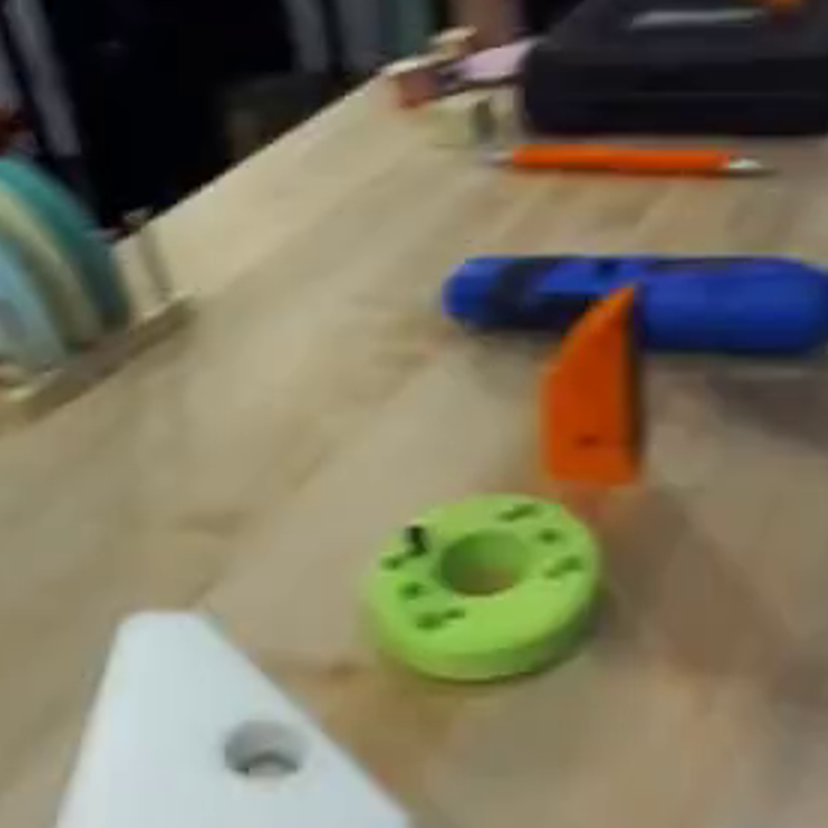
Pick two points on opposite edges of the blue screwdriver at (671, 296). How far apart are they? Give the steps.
True size ~ 4.4 cm
Opposite edges: (670, 350), (672, 260)
Size in pixels = sqrt((672 - 670)**2 + (350 - 260)**2) = 90 px
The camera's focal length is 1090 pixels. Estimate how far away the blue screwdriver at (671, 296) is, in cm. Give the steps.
Depth = focal length * true size / size in pixels = 1090 * 4.4 / 90 = 53.3 cm
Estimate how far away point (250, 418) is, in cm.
57.3
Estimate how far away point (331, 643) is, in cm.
42.7
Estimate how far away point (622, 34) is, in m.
0.804
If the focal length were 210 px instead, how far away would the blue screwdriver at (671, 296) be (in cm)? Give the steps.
Depth = focal length * true size / size in pixels = 210 * 4.4 / 90 = 10.3 cm
